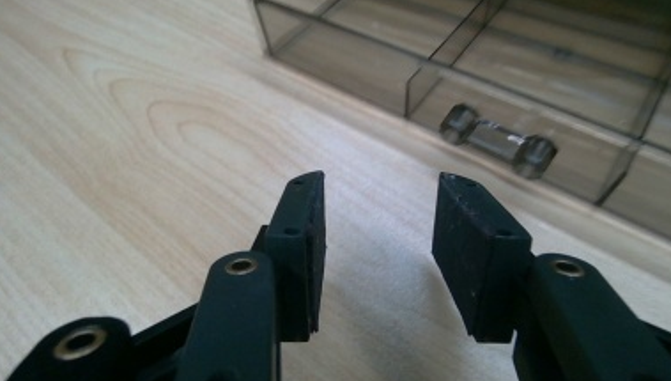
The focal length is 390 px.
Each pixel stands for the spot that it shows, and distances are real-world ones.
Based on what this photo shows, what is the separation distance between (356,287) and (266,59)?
0.388ft

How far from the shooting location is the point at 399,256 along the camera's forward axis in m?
0.117

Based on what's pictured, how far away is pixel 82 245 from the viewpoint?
0.435 ft

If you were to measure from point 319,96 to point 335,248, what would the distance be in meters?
0.071

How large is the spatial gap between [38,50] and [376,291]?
216 millimetres

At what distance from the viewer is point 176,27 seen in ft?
0.668

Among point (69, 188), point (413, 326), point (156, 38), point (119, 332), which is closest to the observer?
point (119, 332)

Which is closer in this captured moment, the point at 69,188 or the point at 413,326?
the point at 413,326

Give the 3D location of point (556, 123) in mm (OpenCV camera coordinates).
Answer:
(64, -19, 108)

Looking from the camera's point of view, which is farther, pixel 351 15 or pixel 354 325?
pixel 351 15

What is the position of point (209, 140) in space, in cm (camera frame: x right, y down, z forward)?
(-5.0, -2.0, 15.4)

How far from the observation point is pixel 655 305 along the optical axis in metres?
0.101

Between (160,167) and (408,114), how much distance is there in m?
0.097

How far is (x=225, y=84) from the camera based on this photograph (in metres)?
0.173

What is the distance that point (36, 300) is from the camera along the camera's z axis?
12.3 centimetres

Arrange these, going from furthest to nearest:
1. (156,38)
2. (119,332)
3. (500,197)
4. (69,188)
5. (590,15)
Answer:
(156,38) → (590,15) → (69,188) → (500,197) → (119,332)

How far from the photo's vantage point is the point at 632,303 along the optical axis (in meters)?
0.102

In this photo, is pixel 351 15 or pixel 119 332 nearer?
pixel 119 332

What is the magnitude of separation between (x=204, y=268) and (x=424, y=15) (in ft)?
0.504

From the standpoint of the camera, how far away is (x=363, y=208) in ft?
0.422

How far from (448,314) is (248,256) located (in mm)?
64

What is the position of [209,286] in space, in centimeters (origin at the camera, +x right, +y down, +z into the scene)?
(-2.0, 1.5, 6.2)

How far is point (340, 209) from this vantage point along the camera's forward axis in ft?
0.423
